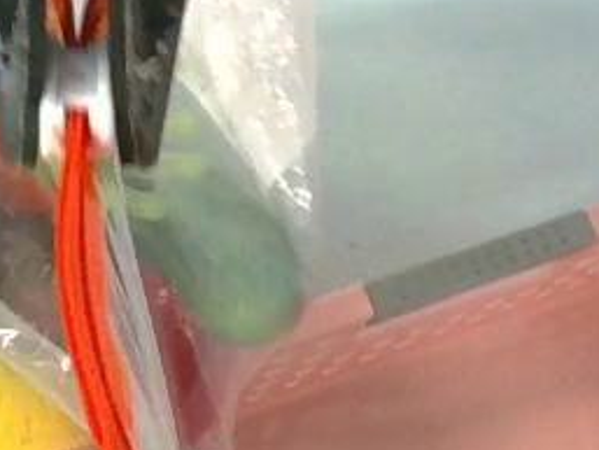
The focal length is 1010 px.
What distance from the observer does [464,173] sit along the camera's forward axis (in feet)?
1.391

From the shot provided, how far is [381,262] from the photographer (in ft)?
1.315

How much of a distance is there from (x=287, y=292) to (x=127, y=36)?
100 millimetres

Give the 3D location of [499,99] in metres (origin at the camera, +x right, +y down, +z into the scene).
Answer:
(0.082, -0.051, 0.441)

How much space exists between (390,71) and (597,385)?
0.152m

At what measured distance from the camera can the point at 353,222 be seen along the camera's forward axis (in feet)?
1.324

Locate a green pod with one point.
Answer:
(220, 248)

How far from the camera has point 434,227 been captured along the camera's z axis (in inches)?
16.22

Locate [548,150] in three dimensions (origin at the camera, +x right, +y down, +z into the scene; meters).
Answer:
(0.102, -0.029, 0.438)

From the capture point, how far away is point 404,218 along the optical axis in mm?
410

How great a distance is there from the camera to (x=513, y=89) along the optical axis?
444 mm

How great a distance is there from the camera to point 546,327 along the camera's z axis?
0.407 m

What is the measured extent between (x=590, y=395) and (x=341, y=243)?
0.114 m

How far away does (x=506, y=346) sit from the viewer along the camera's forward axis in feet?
1.311

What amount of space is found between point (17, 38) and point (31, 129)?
0.055ft
